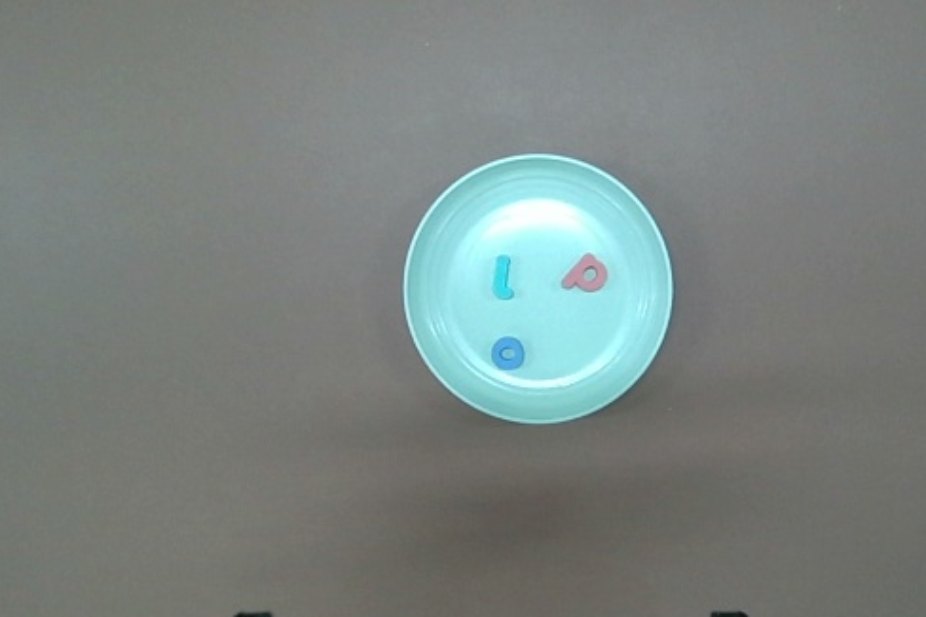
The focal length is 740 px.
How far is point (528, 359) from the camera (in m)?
0.567
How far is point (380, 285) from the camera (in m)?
0.568
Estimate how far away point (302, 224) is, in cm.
56.2
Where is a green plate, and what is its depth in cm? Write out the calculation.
Pixel: (537, 270)
Edges: (538, 154), (538, 422)
Size in pixels = 422 − 154 = 268 px
True size ≈ 19.7 cm
Depth = focal length × true size / size in pixels = 740 × 19.7 / 268 = 54.4 cm
